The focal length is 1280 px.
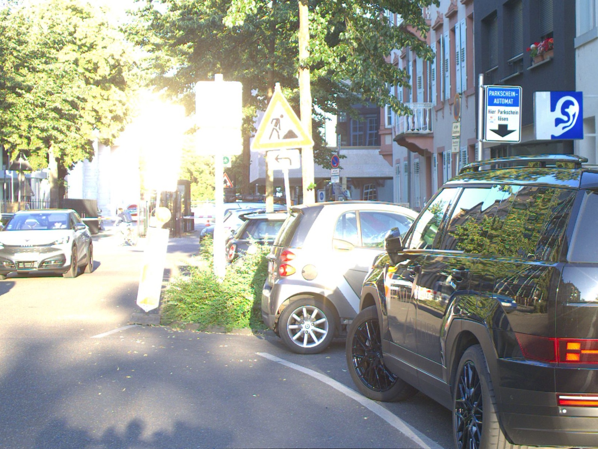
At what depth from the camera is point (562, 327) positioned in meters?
5.95

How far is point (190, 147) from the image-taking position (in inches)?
681

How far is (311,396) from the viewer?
10.00 m

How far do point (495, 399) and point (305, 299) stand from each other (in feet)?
21.7

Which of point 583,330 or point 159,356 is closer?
point 583,330

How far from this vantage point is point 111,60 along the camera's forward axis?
223ft

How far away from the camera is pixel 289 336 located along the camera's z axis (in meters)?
14.2

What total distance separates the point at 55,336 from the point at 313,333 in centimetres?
398

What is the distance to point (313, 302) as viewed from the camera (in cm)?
1285

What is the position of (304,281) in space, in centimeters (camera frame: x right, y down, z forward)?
(6, 58, 1294)

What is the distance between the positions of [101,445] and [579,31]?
56.2 ft

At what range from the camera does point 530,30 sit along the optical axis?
27594 millimetres

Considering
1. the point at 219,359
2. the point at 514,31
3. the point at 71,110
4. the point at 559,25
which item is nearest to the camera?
the point at 219,359

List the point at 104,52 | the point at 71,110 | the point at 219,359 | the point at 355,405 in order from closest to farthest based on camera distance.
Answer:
the point at 355,405 → the point at 219,359 → the point at 71,110 → the point at 104,52

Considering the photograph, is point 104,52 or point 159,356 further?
point 104,52

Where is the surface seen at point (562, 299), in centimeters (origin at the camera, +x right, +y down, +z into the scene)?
(122, 34, 592)

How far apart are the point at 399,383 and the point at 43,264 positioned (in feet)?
67.1

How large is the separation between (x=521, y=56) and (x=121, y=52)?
42.3 m

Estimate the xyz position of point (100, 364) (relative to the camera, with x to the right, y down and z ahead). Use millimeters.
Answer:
(-1885, 1316, 12204)

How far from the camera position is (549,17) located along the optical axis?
25.9 meters

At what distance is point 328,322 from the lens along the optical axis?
12935 millimetres

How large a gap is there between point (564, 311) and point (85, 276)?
949 inches

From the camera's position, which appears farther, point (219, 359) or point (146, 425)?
point (219, 359)
